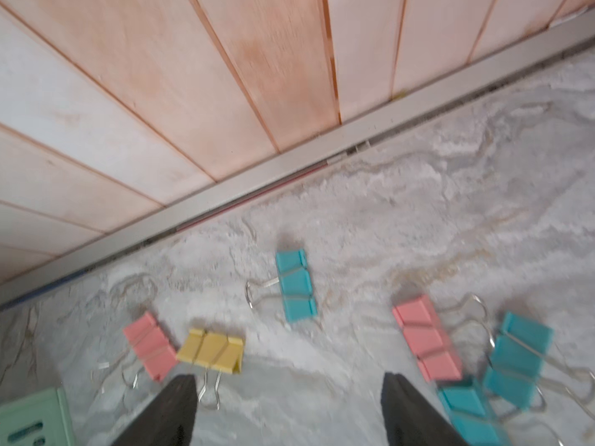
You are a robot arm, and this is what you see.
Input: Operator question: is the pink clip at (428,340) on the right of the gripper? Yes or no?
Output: yes
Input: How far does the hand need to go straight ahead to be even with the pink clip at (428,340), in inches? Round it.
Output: 3 inches along the approach axis.
